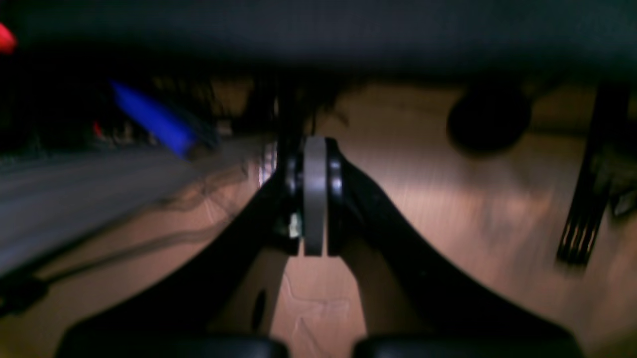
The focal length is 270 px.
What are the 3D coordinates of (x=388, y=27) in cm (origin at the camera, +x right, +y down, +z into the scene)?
(3.2, -7.1, 12.7)

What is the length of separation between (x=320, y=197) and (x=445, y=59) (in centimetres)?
9.4

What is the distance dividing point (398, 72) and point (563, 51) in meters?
0.073

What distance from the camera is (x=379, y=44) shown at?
0.130 meters

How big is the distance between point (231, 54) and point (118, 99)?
9.5cm

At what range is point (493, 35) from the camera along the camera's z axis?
12.4cm

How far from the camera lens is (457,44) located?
126mm

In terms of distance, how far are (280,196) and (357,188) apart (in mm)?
24

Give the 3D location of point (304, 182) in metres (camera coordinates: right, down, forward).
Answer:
(-0.005, 0.001, 0.092)

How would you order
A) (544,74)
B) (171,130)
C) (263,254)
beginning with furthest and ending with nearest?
(171,130) → (544,74) → (263,254)

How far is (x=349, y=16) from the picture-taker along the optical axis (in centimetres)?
12.7

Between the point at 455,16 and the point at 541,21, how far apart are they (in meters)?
0.038

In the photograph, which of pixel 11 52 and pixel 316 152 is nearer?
pixel 316 152

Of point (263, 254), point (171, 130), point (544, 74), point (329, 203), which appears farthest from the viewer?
point (171, 130)

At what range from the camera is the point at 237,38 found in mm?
135

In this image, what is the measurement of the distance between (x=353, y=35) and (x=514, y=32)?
0.239 ft

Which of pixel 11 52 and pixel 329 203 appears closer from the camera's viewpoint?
pixel 329 203

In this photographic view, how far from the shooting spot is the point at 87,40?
140mm

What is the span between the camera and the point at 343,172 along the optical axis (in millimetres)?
94

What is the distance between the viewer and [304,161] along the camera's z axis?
0.096m

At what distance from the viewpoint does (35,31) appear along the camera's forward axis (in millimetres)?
139

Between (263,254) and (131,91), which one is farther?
(131,91)

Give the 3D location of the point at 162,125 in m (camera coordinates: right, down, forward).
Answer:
(-0.104, -0.036, 0.181)
